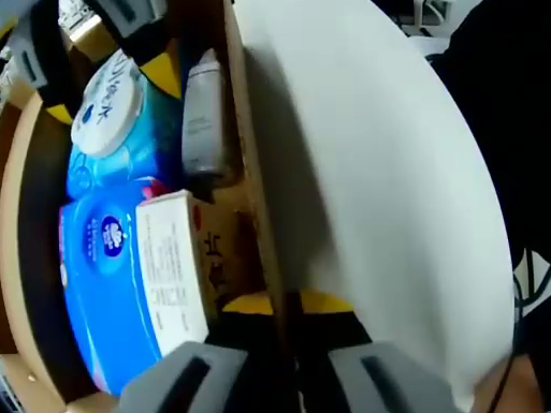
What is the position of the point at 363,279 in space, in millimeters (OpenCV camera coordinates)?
(59, 50, 140)

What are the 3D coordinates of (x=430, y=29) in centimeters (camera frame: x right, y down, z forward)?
(77.9, -88.6, 67.2)

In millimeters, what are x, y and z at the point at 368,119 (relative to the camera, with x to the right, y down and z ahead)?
(74, -68, 160)

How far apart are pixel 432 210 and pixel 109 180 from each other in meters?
0.223

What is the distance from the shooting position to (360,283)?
5.50 inches

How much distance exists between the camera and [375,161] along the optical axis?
0.503 feet

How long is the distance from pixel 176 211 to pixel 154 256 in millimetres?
22

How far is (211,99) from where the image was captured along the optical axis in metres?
0.134

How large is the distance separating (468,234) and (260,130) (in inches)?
7.58

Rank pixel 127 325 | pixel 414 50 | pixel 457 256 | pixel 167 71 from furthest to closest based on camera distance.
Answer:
pixel 414 50 > pixel 457 256 > pixel 167 71 > pixel 127 325

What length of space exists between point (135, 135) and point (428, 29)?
1.316 meters

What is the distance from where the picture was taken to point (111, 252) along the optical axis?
0.092 metres

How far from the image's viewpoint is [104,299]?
0.287ft

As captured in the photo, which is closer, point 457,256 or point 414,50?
point 457,256

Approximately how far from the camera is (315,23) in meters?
0.185

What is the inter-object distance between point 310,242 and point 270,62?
0.159m

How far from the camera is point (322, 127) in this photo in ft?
0.527

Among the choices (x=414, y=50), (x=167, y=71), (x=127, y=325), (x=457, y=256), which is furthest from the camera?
(x=414, y=50)

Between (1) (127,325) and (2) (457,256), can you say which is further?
(2) (457,256)

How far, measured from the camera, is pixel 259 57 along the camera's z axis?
17.8cm

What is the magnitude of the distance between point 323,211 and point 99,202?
0.461ft

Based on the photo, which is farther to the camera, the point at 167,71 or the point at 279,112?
the point at 279,112

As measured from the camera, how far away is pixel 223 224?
122 millimetres
